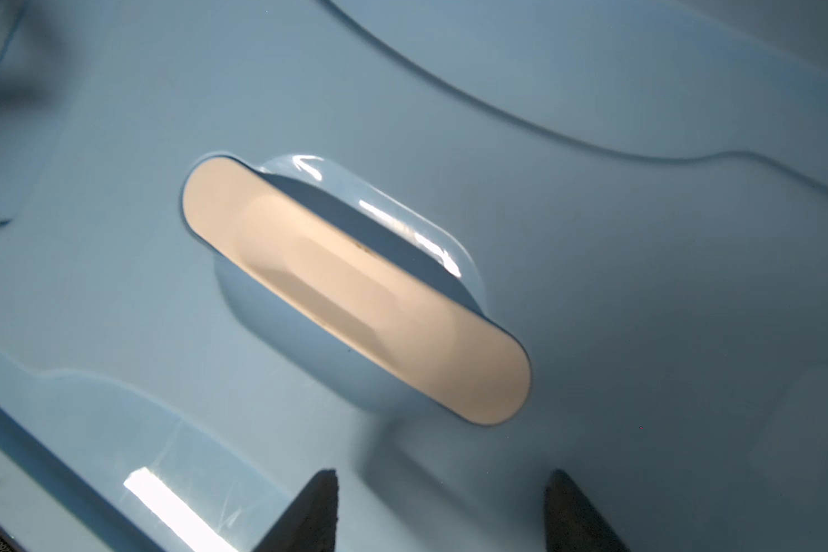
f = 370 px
Aligning the claw with the white handle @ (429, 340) in the gripper frame takes 0 cm left and 3 cm up.
